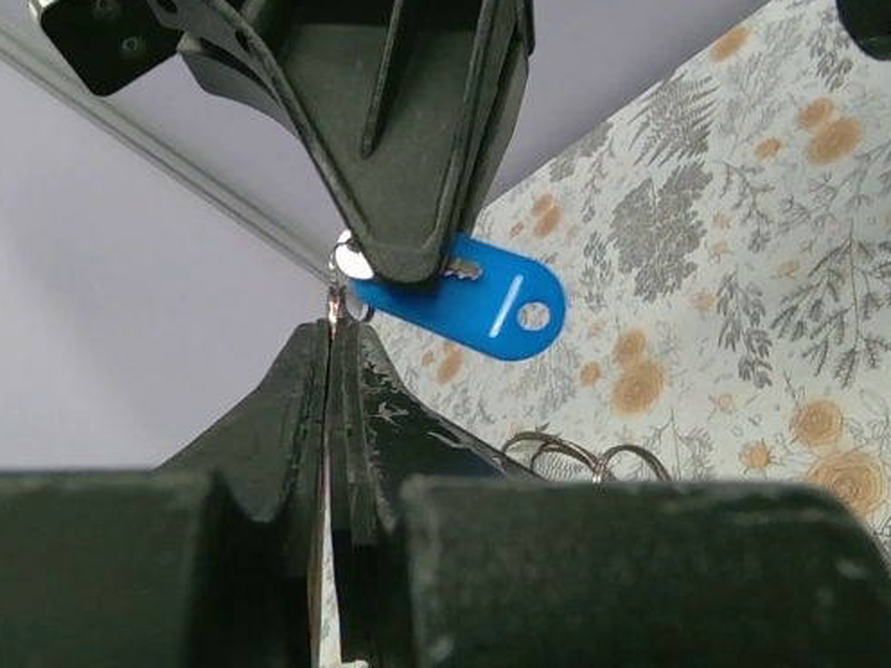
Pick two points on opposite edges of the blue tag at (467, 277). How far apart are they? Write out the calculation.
True size ≈ 2.0 cm
Edges: (444, 336), (481, 243)
Size in the image = √((481 − 444)² + (336 − 243)²) = 100 px
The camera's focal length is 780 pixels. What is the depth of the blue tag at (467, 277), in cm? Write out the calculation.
Distance = focal length × true size / size in the image = 780 × 2.0 / 100 = 15.6 cm
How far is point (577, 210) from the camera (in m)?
0.768
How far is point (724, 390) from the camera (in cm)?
48.9
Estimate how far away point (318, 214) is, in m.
1.064
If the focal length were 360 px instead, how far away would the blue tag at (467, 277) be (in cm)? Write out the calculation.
Distance = focal length × true size / size in the image = 360 × 2.0 / 100 = 7.2 cm
